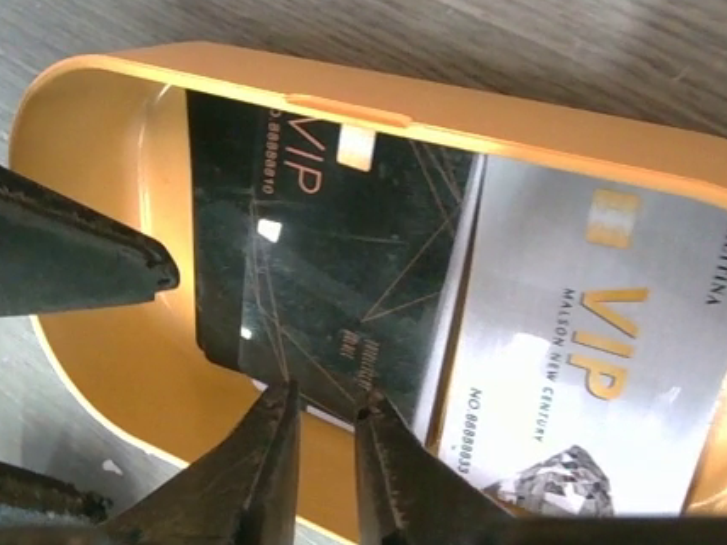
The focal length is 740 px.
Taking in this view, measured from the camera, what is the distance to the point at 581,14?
0.148 m

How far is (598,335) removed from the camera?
0.153 m

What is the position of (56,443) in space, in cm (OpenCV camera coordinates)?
(-12.9, 7.2, 29.9)

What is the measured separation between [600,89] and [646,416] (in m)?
0.068

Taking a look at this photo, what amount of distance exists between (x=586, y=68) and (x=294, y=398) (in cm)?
8.8

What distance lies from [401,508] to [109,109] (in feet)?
0.486

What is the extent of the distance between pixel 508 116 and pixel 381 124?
0.025 metres

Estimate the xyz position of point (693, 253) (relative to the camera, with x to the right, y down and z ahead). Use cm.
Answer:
(6.2, -0.3, 13.9)

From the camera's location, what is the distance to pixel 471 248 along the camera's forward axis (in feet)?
0.529

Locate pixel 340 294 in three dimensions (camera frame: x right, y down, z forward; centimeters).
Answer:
(-0.6, 0.6, 18.3)

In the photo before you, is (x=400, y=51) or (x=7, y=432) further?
(x=7, y=432)

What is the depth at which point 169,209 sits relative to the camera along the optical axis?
21.0 centimetres

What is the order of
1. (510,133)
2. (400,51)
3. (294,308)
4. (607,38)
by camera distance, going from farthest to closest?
1. (294,308)
2. (400,51)
3. (607,38)
4. (510,133)

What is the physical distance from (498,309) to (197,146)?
0.282 ft

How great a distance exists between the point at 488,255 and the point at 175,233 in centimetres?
9.6

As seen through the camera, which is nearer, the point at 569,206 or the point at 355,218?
the point at 569,206

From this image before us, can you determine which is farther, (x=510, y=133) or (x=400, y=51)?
(x=400, y=51)

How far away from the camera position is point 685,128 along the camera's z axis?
5.76 inches

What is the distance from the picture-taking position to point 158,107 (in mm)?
199

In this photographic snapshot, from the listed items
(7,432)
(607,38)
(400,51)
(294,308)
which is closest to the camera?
(607,38)

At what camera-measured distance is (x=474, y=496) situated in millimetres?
87

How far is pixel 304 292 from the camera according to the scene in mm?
189

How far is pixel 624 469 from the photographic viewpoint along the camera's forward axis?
6.28 inches
